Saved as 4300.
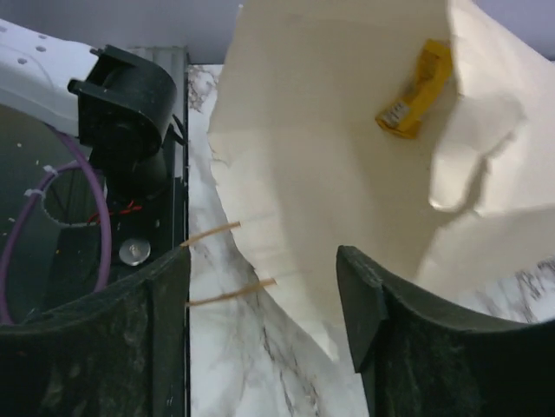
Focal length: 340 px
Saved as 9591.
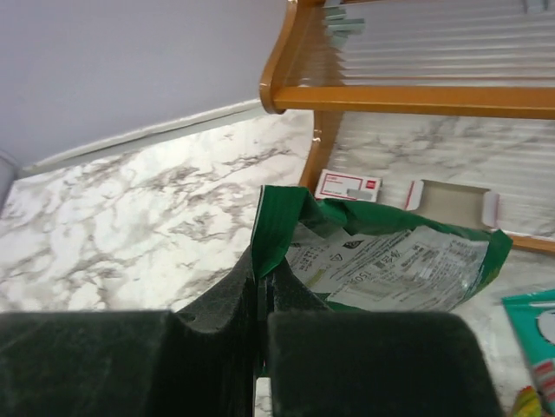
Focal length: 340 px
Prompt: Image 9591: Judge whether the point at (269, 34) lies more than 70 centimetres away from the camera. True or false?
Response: false

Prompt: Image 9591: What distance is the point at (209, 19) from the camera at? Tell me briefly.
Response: From where the picture was taken, the point at (209, 19) is about 41.8 centimetres away.

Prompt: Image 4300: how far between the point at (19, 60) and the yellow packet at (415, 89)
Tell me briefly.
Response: Between the point at (19, 60) and the yellow packet at (415, 89), the distance is 37.9 centimetres.

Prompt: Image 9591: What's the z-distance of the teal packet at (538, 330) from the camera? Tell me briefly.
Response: Looking through the camera, the teal packet at (538, 330) is about 27.4 centimetres away.

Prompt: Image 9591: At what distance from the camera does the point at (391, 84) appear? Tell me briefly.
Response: Looking through the camera, the point at (391, 84) is about 26.1 centimetres away.

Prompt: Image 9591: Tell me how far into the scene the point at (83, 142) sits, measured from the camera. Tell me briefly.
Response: The point at (83, 142) is at a depth of 64.1 centimetres.

